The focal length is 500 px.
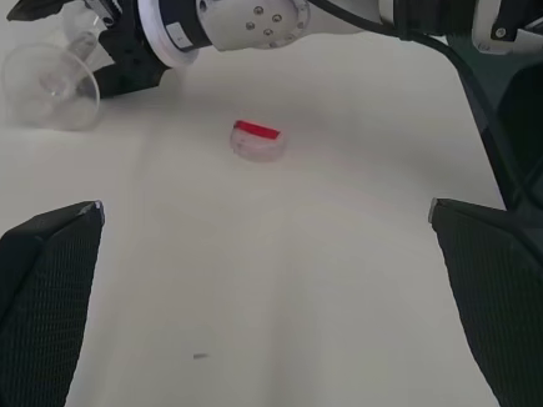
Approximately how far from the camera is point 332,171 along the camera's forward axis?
1.213ft

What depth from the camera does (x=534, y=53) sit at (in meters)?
0.270

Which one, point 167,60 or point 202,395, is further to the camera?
point 167,60

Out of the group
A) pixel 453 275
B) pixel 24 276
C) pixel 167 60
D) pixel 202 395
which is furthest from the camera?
pixel 167 60

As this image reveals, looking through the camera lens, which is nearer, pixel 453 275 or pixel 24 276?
pixel 24 276

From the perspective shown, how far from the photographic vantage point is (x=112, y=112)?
0.386 meters

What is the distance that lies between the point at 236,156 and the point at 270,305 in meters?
0.133

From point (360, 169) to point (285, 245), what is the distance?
0.331 feet

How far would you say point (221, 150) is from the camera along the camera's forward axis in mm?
370

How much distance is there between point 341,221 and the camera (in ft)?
1.089

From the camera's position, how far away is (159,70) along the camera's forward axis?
1.154ft

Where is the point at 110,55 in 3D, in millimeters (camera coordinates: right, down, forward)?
(-114, -105, 336)

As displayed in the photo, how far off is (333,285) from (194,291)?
0.265 feet

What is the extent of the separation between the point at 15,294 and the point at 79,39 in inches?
12.75

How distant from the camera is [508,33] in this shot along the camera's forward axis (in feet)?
0.871

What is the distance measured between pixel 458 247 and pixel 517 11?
0.215m

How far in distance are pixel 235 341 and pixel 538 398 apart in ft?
0.634

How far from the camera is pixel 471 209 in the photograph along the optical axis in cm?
9.4

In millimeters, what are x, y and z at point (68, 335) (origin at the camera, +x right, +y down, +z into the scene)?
(-33, 22, 79)

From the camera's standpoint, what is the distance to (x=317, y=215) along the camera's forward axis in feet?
1.093

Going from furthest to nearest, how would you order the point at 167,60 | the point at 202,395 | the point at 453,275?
1. the point at 167,60
2. the point at 202,395
3. the point at 453,275

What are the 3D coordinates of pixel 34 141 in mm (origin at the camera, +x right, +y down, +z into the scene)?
(-175, -46, 349)
